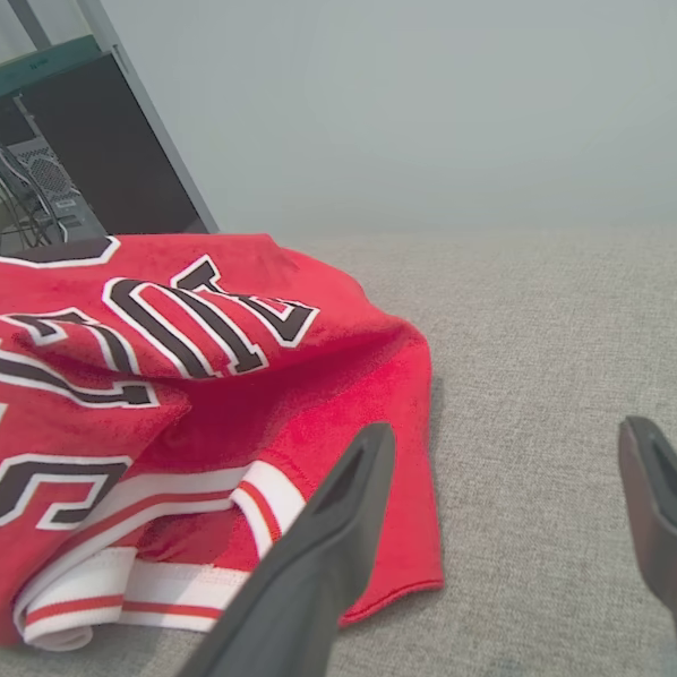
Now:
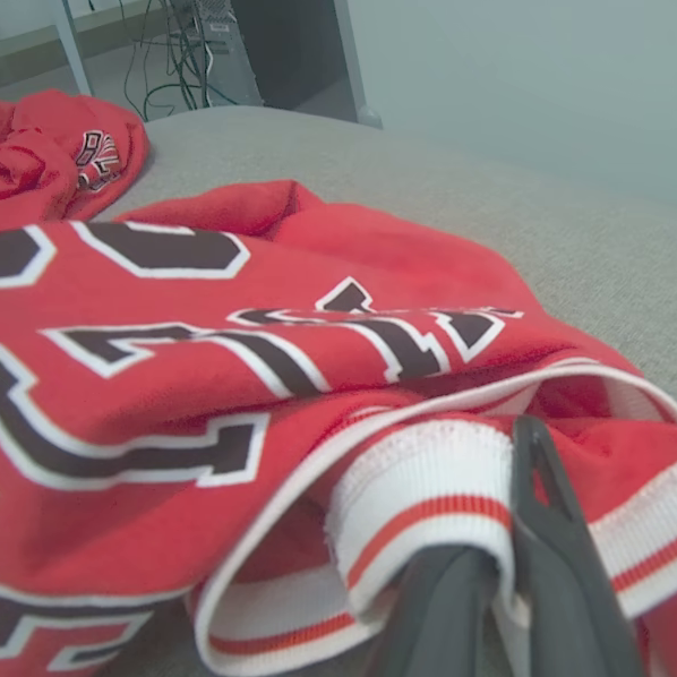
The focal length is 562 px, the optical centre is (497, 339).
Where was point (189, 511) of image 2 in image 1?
[126, 425]
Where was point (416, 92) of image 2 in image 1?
[262, 206]
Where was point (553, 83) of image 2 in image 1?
[372, 167]
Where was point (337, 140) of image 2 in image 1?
hidden
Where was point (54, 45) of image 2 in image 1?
out of view
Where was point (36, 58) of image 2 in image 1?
out of view
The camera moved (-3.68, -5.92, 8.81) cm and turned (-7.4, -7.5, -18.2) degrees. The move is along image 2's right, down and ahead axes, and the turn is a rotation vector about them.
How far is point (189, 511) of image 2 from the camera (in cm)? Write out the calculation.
Same point in image 1: (126, 425)
Lens distortion: small
With the camera's turn undone = (126, 425) rotated by (7.4, 7.5, 18.2) degrees = (226, 249)
Parallax in y = 249 - 511 = -262 px
Pixels from centre = 249 - 339 = -90 px
Depth = (focal length * move down - pixels from centre * move ahead) / parallax = (562 * (-5.92) - (-90) * 8.81) / (-262) = (-3327.04 - (-792.9)) / (-262) = -2534.14 / (-262) = 9.7 cm
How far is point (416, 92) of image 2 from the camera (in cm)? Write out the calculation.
Same point in image 1: (262, 206)
Lens distortion: small
With the camera's turn undone = (262, 206) rotated by (7.4, 7.5, 18.2) degrees = (399, 78)
Parallax in x = 399 - 416 = -17 px
Pixels from centre = 399 - 497 = -98 px
Depth = (focal length * move right - pixels from centre * move ahead) / parallax = (562 * (-3.68) - (-98) * 8.81) / (-17) = (-2068.16 - (-863.38)) / (-17) = -1204.78 / (-17) = 70.9 cm
